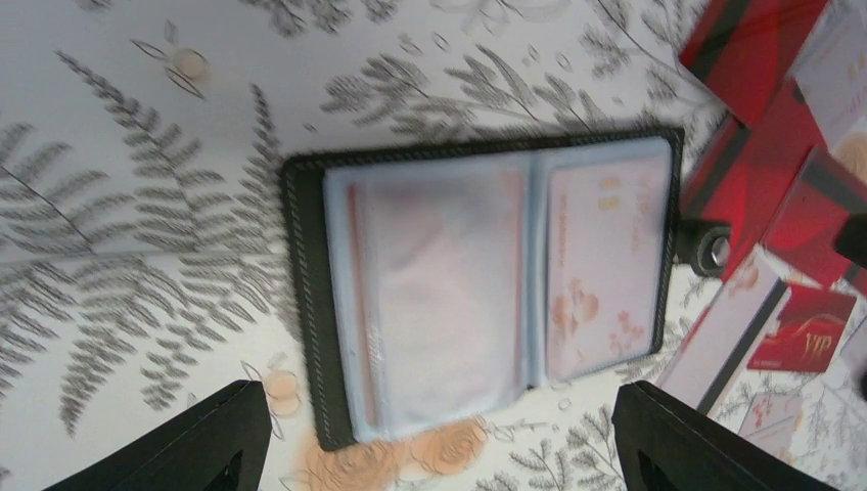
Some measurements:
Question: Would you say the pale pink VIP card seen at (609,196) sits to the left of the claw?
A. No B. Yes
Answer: A

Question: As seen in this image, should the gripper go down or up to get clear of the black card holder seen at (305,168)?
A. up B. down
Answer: B

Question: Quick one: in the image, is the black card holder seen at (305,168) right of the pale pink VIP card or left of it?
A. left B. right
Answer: A

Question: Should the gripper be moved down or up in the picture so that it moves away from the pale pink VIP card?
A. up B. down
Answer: B

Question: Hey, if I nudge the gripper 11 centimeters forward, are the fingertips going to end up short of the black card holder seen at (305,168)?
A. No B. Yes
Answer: A

